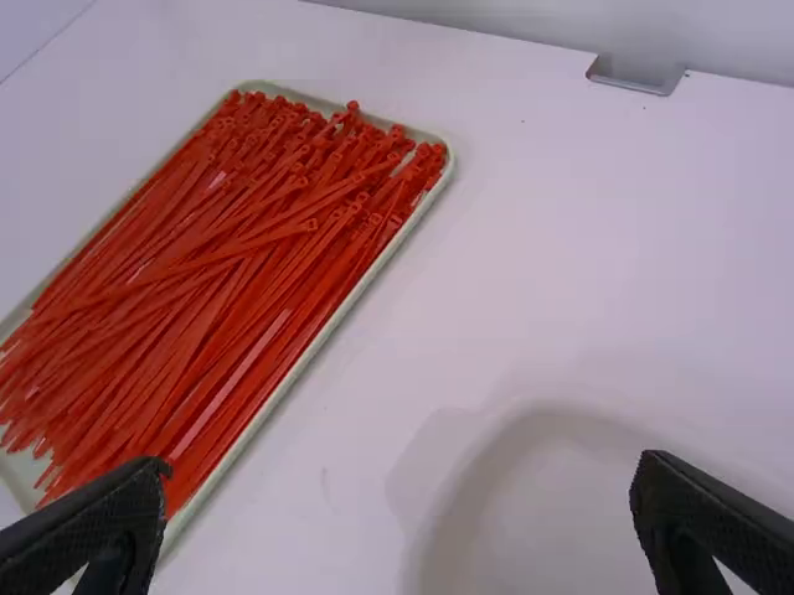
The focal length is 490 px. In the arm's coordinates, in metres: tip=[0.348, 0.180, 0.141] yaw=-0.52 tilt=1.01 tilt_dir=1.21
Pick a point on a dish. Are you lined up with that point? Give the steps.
Dish: pixel (557, 496)
Going straight down, the gripper lands at: (495, 546)
Offset right in the picture ~ 0.034 m
Offset up in the picture ~ 0.022 m
Picture right, in the arm's axes = (cos(yaw), sin(yaw)) = (cos(-0.52), sin(-0.52)) = (0.868, -0.497)
Picture up, in the arm's axes = (-sin(yaw), cos(yaw)) = (0.497, 0.868)
Move = offset right * picture right + offset up * picture up = 0.034 * (0.868, -0.497) + 0.022 * (0.497, 0.868) = (0.040, 0.002) m
Goal = tip + move = (0.348, 0.180) + (0.040, 0.002) = (0.388, 0.182) m
Distance to move = sqrt(0.040**2 + 0.002**2) = 0.040 m
Lined up (within 0.02 m)? 0.040 >= 0.02, so no
